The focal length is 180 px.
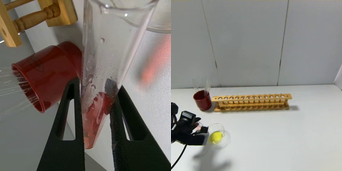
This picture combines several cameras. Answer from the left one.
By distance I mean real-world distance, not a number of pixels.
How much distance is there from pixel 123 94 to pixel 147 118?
0.453ft

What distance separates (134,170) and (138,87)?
0.16 m

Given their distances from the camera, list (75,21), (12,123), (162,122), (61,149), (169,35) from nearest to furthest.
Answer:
1. (61,149)
2. (169,35)
3. (162,122)
4. (75,21)
5. (12,123)

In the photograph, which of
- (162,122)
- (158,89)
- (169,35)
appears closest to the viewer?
(169,35)

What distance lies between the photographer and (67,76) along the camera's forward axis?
0.835 ft

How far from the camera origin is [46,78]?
23.6cm

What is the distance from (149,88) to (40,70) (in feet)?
0.44

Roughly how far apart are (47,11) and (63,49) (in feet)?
0.19

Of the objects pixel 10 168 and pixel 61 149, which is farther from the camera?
pixel 10 168

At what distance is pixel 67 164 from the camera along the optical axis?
0.07 metres

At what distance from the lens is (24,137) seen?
1.558 feet

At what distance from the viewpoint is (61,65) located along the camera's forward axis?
249 mm

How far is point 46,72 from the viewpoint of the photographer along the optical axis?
0.24 m

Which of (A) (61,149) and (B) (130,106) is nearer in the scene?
(A) (61,149)

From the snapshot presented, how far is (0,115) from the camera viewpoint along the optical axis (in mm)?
425

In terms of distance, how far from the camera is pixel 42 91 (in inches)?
9.15

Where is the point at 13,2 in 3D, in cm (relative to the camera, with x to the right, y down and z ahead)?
(-9.0, -10.3, 22.7)

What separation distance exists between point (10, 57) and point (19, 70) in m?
0.20

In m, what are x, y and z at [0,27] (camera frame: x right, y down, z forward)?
(-0.094, -0.064, 0.200)

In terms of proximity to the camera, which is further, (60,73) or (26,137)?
(26,137)

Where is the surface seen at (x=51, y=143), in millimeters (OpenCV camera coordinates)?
(-15, 26, 80)

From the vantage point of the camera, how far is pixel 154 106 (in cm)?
21.1

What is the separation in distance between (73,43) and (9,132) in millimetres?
301
